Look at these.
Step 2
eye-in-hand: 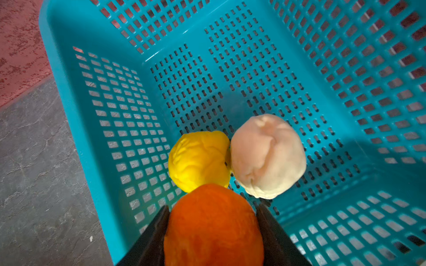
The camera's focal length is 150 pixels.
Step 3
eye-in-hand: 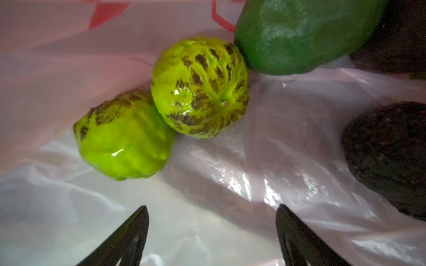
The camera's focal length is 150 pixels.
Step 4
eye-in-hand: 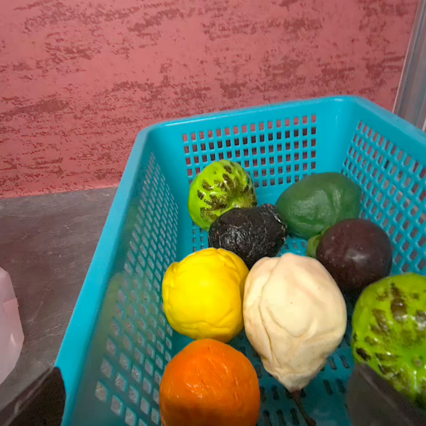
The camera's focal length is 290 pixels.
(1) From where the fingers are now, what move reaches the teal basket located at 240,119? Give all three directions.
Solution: The move is 5.1 centimeters to the right, 2.9 centimeters up and 30.4 centimeters forward.
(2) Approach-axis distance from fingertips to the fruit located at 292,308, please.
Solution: Around 7.6 centimeters to go.
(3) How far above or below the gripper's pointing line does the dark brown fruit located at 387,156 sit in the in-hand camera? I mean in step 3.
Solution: 3.4 centimeters up relative to the gripper axis.
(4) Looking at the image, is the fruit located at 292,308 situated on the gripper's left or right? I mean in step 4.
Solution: Looks like right.
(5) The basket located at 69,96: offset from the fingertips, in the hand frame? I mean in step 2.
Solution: Move 11.8 centimeters to the left, 5.4 centimeters up and 6.4 centimeters forward.
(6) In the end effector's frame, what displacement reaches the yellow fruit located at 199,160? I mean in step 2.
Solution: Move 0.9 centimeters to the left, 0.2 centimeters up and 5.0 centimeters forward.
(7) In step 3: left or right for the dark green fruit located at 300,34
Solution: Confirmed: right.
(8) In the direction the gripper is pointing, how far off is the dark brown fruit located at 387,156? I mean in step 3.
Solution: About 1.0 centimeters, forward only.
